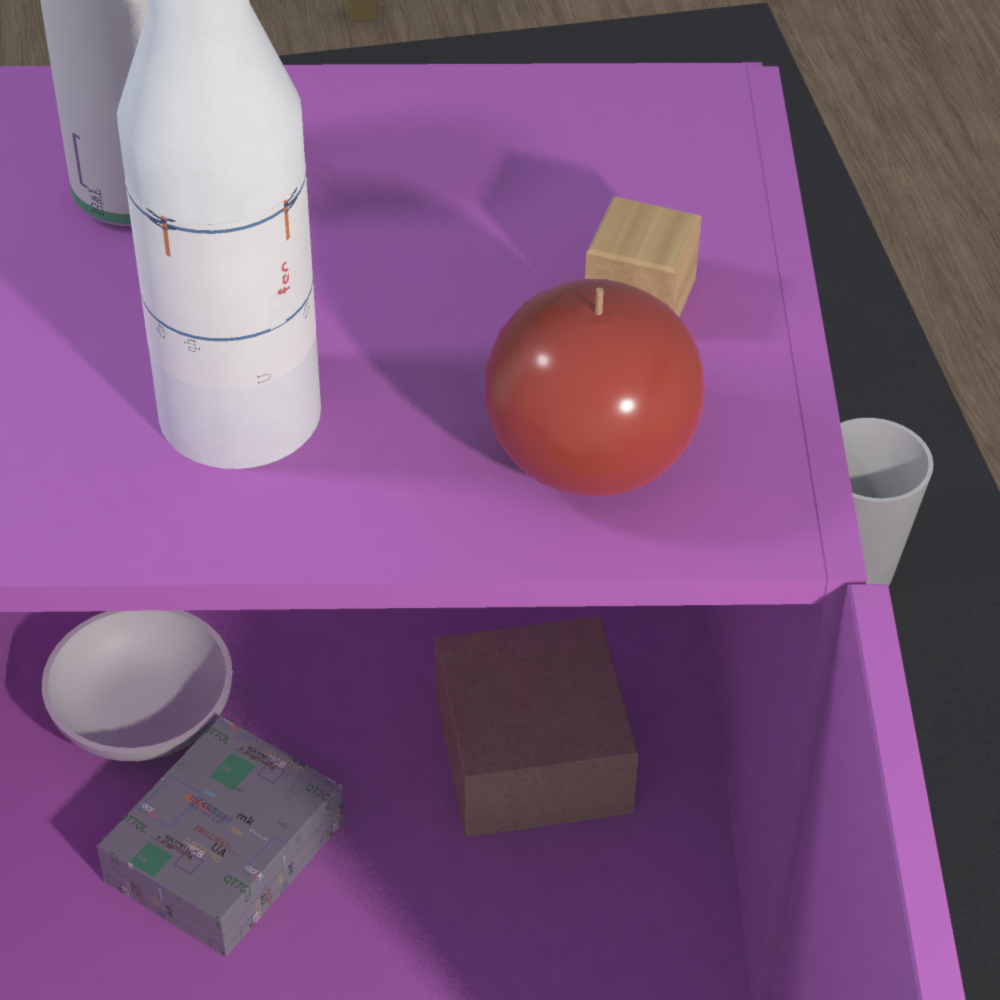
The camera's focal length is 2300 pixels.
Checking: how far is the box located at (222, 834) from my camera right now? No need to be exact.
Answer: about 103 cm
Checking: how far is the bowl located at (137, 683) from my camera right now? No need to be exact.
Answer: about 113 cm
By what amount is the point at (183, 813) deeper than the cube located at (647, 250)? No need to be exact.
Answer: about 18 cm
Which one is deeper in the image, the point at (973, 423) or the point at (887, 568)?
Answer: the point at (973, 423)
